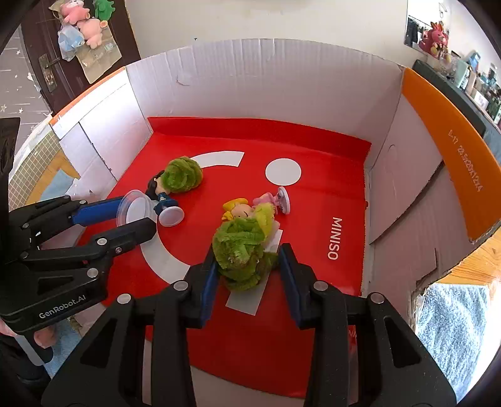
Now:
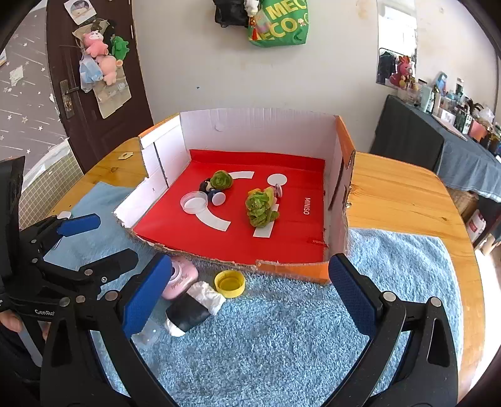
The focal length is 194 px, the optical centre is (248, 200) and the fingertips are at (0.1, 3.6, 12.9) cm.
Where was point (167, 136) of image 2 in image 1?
[104, 105]
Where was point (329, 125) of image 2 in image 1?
[389, 80]
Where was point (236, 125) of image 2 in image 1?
[212, 72]
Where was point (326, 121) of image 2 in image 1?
[384, 73]
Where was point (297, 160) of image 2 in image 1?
[321, 137]
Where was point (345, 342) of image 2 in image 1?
out of view
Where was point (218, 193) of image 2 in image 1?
[169, 206]
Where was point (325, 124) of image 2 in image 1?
[381, 78]
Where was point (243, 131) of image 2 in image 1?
[223, 84]
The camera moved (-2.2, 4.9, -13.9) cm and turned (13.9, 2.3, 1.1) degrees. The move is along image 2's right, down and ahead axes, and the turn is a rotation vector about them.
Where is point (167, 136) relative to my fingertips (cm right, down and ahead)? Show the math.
Same point in image 1: (104, 105)
Lens distortion: too large to triangulate
Estimated depth ≈ 29.9 cm
Right of the camera ≈ -13.9 cm
Down from the camera ≈ -11.0 cm
From the fingertips = (right, down, depth) - fingertips = (-13.9, -11.0, 29.9) - (0.1, 3.6, 12.9) = (-14.0, -14.6, 17.0) cm
Between the fingers? no
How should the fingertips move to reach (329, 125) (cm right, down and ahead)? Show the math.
Same point in image 1: (389, 80)
Lens distortion: too large to triangulate
Estimated depth ≈ 25.8 cm
Right of the camera ≈ 12.1 cm
Down from the camera ≈ -11.3 cm
From the fingertips = (right, down, depth) - fingertips = (12.1, -11.3, 25.8) - (0.1, 3.6, 12.9) = (12.0, -14.9, 12.9) cm
Between the fingers? no
